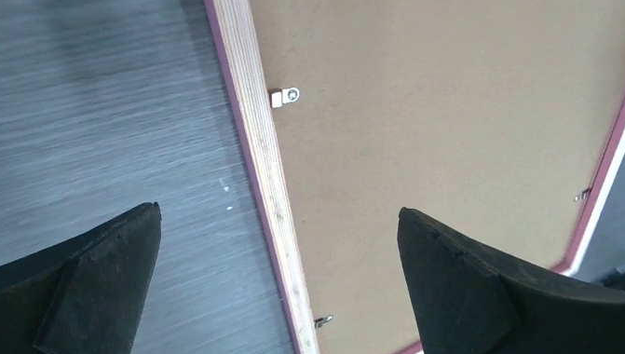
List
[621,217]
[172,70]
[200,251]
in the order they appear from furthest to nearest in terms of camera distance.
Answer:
1. [621,217]
2. [200,251]
3. [172,70]

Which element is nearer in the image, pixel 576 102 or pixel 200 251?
pixel 200 251

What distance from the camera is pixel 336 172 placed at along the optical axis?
0.262 meters

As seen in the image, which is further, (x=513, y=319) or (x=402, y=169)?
(x=402, y=169)

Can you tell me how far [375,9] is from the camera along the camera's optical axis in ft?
0.690

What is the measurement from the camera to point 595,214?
1.425 feet

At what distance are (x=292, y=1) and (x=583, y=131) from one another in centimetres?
30.5

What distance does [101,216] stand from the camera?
20.4 cm

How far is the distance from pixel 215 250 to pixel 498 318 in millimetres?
196

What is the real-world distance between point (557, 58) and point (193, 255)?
11.31 inches

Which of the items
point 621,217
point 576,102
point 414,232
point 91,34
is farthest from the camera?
point 621,217

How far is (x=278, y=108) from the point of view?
8.32 inches

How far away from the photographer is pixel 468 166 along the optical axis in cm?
32.0

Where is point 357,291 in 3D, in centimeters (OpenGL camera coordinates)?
(3.7, -9.5, -34.1)

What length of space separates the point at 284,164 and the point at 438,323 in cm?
13.5

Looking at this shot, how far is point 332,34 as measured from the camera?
20.7 cm

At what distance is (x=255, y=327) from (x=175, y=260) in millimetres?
102

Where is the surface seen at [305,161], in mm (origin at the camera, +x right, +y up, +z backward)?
(-4, 9, -243)

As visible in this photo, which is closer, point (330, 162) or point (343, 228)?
point (330, 162)

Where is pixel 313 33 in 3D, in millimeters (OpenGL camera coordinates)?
(0, 72, -200)

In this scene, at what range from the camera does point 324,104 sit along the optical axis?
0.227m

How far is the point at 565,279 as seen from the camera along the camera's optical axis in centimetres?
8.5
